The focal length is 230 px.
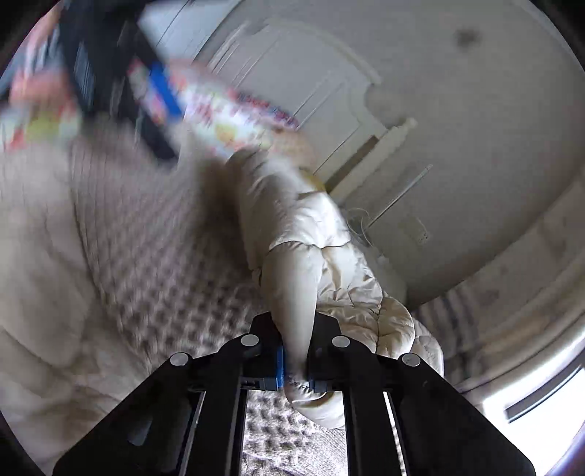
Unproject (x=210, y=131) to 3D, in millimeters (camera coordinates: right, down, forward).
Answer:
(-154, -200, 359)

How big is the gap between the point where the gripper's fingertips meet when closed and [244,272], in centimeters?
8.7

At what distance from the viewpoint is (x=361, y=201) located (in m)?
1.04

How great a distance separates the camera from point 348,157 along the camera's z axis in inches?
39.06

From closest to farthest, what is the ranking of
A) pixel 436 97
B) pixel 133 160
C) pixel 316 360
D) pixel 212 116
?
pixel 316 360 → pixel 133 160 → pixel 212 116 → pixel 436 97

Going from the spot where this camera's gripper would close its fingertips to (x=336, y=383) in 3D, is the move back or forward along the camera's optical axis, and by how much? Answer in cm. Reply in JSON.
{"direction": "back", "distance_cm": 6.5}

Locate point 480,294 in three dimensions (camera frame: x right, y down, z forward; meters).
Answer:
(0.657, 0.185, 0.577)

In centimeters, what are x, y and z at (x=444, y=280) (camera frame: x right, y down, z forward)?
(72.7, 18.9, 91.1)

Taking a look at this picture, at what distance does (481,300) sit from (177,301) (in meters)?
0.86

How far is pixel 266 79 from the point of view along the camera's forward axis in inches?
43.26

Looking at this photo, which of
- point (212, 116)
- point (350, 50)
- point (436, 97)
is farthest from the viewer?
point (350, 50)

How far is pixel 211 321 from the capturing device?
0.15 m

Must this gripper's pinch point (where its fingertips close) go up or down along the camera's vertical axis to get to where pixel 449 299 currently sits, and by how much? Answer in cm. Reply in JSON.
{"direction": "down", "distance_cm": 17.5}

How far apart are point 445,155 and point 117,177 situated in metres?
1.12

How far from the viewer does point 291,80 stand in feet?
3.38

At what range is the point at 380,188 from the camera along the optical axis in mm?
984

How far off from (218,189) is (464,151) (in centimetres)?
105.3

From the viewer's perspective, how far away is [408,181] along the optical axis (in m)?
0.92

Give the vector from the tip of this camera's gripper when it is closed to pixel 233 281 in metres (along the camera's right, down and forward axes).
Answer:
(-0.053, -0.002, 0.058)

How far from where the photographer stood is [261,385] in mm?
66

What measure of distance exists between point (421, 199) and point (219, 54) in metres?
1.72

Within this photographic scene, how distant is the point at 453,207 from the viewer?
2.733 feet

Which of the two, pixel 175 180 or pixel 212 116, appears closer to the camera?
pixel 175 180

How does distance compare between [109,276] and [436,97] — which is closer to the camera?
[109,276]

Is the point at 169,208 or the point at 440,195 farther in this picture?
the point at 440,195

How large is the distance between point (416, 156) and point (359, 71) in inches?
20.04

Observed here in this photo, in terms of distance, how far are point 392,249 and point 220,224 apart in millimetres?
963
